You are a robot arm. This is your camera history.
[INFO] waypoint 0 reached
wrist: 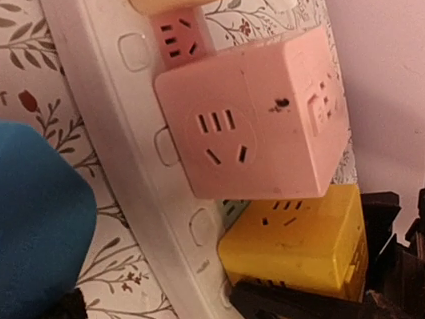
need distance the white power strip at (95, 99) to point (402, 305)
~0.162 m
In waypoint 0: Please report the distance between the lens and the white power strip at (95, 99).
0.126 m, roughly.
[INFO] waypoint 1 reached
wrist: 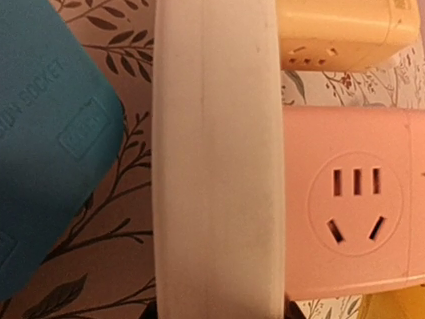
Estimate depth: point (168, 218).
It's 0.073 m away.
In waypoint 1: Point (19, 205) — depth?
Roughly 0.068 m.
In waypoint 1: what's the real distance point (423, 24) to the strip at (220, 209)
About 0.601 m, straight-line.
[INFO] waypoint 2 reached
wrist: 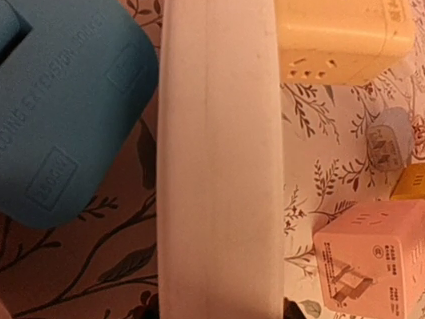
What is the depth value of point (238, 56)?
0.078 m.
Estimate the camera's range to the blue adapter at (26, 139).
Maybe 0.072 m.
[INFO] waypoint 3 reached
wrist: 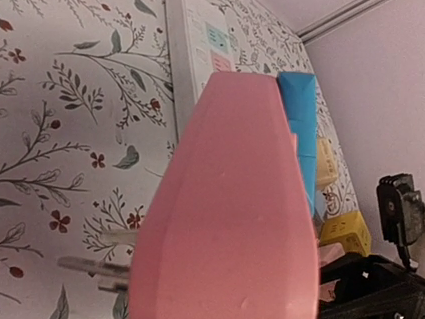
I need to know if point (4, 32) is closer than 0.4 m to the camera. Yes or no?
yes
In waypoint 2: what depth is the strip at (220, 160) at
It's roughly 0.076 m from the lens.
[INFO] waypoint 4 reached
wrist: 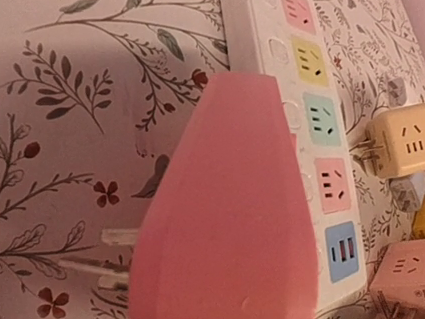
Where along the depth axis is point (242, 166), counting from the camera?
The depth is 0.078 m.
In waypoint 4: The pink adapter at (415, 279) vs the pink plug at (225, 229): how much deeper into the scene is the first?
Roughly 0.162 m farther from the camera.
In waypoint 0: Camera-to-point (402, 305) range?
Its depth is about 0.133 m.
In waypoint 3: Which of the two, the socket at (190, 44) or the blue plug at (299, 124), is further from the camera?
It's the socket.
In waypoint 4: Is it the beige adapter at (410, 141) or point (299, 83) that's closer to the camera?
Point (299, 83), by the look of it.
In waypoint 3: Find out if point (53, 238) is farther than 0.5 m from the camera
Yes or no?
no
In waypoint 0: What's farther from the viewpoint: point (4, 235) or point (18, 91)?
Point (18, 91) is more distant.
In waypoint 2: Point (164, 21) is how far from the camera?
It's roughly 0.080 m from the lens.
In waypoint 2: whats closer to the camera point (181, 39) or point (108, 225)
I'd say point (181, 39).
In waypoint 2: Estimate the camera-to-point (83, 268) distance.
Roughly 0.120 m from the viewpoint.
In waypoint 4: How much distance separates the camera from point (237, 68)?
Its depth is about 0.201 m.
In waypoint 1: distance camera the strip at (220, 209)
Estimated at 0.074 m.
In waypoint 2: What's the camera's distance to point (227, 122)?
Around 0.077 m.
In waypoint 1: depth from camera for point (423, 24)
Close to 0.484 m.
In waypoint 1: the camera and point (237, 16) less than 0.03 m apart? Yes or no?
no
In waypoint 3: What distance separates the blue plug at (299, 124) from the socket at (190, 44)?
Around 0.218 m, point to point.
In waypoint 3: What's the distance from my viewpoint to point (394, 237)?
0.237 m.
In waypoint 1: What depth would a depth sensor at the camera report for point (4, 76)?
Looks like 0.064 m.
